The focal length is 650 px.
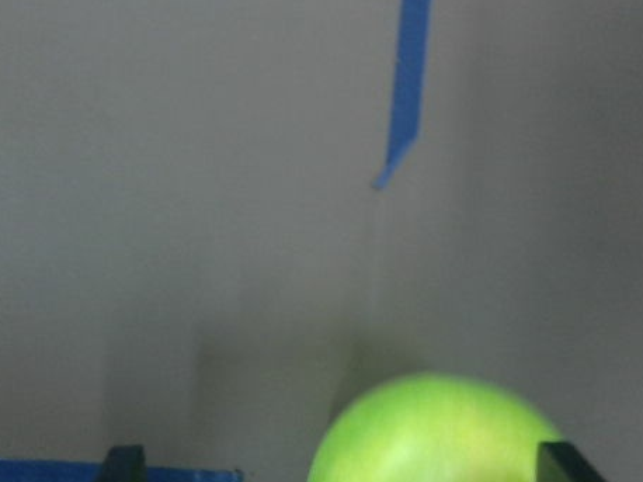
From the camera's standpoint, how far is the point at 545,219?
0.215m

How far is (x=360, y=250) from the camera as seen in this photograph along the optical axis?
207 millimetres

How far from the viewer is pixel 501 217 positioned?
213mm

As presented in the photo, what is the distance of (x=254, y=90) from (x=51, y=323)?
0.095m

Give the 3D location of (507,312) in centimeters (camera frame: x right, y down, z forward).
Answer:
(6.0, 2.3, 21.5)

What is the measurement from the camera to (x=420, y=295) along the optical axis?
0.691 feet

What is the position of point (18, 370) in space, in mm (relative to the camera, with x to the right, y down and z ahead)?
(-92, 39, 195)

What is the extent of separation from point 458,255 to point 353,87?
0.063m

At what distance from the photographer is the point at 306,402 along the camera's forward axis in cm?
20.7

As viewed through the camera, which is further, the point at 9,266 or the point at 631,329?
the point at 631,329

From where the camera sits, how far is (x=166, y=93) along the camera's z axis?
197 millimetres

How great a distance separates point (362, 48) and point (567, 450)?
0.422 feet

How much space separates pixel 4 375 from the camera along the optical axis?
7.66 inches

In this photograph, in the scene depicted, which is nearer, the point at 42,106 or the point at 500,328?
the point at 42,106

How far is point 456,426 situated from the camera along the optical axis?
20.9 centimetres

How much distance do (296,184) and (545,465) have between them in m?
0.105

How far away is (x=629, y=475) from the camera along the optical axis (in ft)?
0.731

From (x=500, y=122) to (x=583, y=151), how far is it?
2.9 cm

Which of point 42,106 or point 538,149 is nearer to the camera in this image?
point 42,106

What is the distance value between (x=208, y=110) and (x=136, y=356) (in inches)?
3.12

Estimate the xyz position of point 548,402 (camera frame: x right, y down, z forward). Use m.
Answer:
(0.074, 0.053, 0.218)
